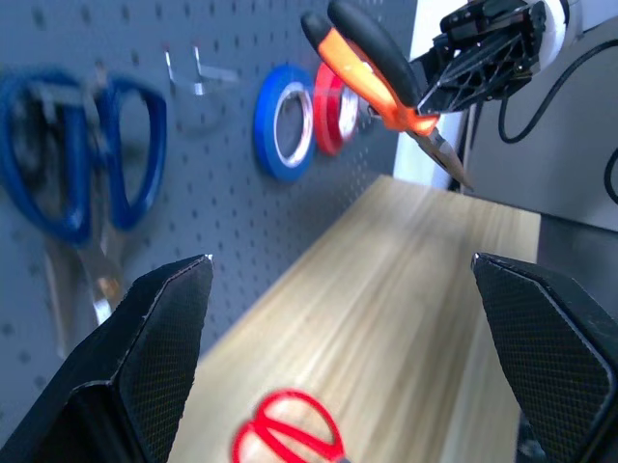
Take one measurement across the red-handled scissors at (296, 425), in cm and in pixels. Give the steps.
Actual size ≈ 7.9 cm
Edges: (242, 425), (336, 425)
Size in the image = 336 - 242 = 94 px
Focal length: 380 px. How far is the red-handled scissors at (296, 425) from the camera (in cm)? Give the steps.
Depth = focal length × actual size / size in the image = 380 × 7.9 / 94 = 31.9 cm
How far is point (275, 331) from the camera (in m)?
0.409
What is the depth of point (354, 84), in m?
0.211
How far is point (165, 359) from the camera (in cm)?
7.2
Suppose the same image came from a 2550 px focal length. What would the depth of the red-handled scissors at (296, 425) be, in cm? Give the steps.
Depth = focal length × actual size / size in the image = 2550 × 7.9 / 94 = 214.3 cm
